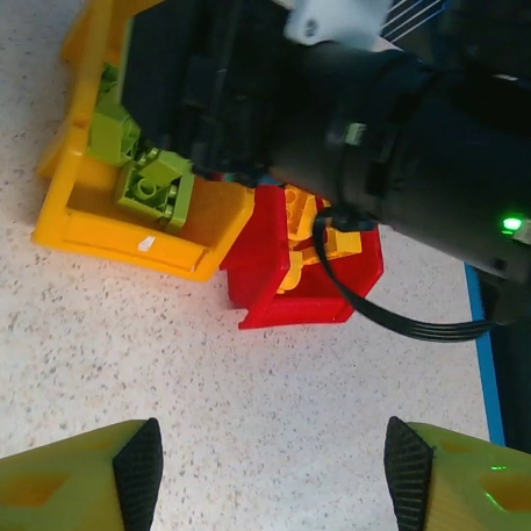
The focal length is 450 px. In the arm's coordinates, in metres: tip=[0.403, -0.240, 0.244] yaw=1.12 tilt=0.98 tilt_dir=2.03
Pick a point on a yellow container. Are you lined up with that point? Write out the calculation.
Yellow container: pixel (80, 221)
Spot straight below the gripper: (7, 407)
Gap right in the picture ≈ 0.015 m
Gap up in the picture ≈ 0.105 m
Picture right, in the arm's axes = (cos(yaw), sin(yaw)) = (cos(1.12), sin(1.12)) = (0.436, 0.900)
Picture up, in the arm's axes = (-sin(yaw), cos(yaw)) = (-0.900, 0.436)
Move = gap right × picture right + gap up × picture up = 0.015 × (0.436, 0.900) + 0.105 × (-0.900, 0.436) = (-0.088, 0.059) m
Target = tip + move = (0.403, -0.240) + (-0.088, 0.059) = (0.315, -0.181) m
Distance to move = √((-0.088)² + 0.059²) = 0.106 m
Lined up (within 0.02 m)? 0.106 ≥ 0.02, so no
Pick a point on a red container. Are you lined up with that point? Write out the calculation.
Red container: pixel (257, 262)
Spot straight below the gripper: (7, 407)
Gap right in the picture ≈ 0.142 m
Gap up in the picture ≈ 0.104 m
Picture right, in the arm's axes = (cos(yaw), sin(yaw)) = (cos(1.12), sin(1.12)) = (0.436, 0.900)
Picture up, in the arm's axes = (-sin(yaw), cos(yaw)) = (-0.900, 0.436)
Move = gap right × picture right + gap up × picture up = 0.142 × (0.436, 0.900) + 0.104 × (-0.900, 0.436) = (-0.032, 0.173) m
Target = tip + move = (0.403, -0.240) + (-0.032, 0.173) = (0.371, -0.067) m
Distance to move = √((-0.032)² + 0.173²) = 0.176 m
Lined up (within 0.02 m)? 0.176 ≥ 0.02, so no
